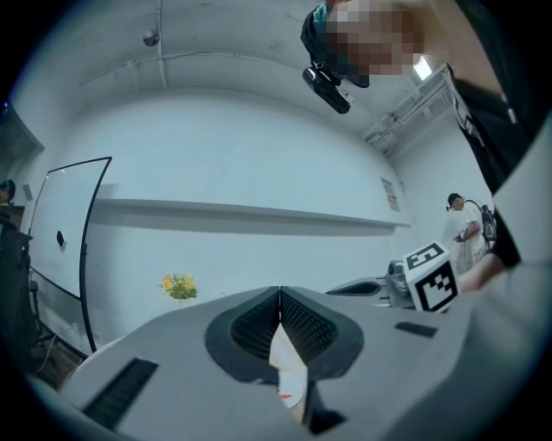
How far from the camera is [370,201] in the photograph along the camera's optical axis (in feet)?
4.189

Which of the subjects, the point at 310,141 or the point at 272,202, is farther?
the point at 310,141

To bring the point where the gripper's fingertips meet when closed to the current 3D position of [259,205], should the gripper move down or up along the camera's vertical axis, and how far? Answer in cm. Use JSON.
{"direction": "up", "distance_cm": 15.4}

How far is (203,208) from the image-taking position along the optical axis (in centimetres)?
80.4

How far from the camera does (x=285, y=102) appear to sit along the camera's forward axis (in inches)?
54.44

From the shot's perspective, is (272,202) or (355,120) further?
(355,120)

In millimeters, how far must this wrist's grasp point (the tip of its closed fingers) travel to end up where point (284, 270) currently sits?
859

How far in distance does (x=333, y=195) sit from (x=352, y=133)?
1.537 m

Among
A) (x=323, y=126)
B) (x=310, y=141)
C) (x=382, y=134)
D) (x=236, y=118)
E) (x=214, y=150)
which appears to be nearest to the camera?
(x=214, y=150)

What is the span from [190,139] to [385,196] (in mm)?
2254

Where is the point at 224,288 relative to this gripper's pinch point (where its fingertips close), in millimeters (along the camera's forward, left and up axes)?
(651, 352, -387)

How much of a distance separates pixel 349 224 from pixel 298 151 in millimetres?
886

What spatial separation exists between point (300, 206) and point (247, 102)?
1350 mm

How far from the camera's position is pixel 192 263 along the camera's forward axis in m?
0.744

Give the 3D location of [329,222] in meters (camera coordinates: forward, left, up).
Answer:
(1.155, -0.487, -0.017)

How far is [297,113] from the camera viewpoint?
1.366 m

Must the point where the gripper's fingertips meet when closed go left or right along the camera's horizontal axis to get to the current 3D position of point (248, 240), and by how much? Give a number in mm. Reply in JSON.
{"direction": "left", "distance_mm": 209}

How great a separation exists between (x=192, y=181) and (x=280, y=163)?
672mm

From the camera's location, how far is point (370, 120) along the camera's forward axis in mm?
1446

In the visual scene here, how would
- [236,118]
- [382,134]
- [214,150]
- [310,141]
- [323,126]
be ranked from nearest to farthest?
1. [214,150]
2. [236,118]
3. [310,141]
4. [323,126]
5. [382,134]

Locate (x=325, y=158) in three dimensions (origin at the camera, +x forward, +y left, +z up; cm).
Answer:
(121.7, -49.5, 63.9)

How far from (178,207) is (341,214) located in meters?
1.269

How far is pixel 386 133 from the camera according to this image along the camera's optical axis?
155.7 centimetres

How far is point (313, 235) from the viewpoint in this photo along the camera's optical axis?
1.065m

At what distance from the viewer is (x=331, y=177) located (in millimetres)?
1154

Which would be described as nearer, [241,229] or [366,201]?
[241,229]

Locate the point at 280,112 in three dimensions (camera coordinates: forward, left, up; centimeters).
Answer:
(125.8, -4.0, 127.0)
